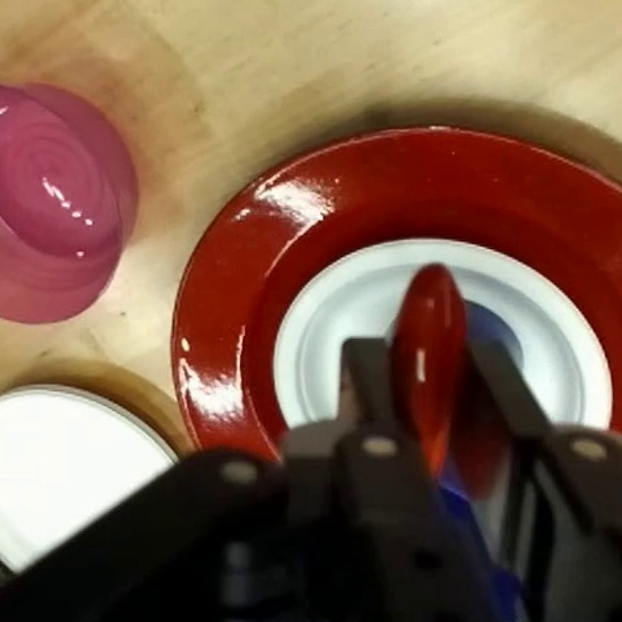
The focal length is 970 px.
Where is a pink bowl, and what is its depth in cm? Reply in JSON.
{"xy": [13, 164], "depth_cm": 47.8}
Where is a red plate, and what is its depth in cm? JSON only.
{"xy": [399, 183], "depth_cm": 40.8}
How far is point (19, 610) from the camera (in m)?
0.095
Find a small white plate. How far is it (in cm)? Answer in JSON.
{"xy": [54, 457], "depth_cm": 55.4}
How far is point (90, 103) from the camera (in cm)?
45.5
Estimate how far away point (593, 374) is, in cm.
41.8
